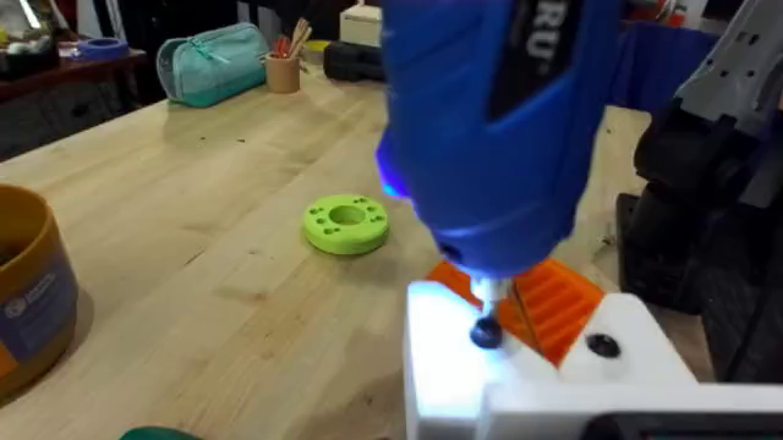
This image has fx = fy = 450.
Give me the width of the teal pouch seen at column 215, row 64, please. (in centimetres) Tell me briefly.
roughly 11.6cm
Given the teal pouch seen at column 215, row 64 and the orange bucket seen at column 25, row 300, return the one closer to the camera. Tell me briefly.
The orange bucket is the nearer one.
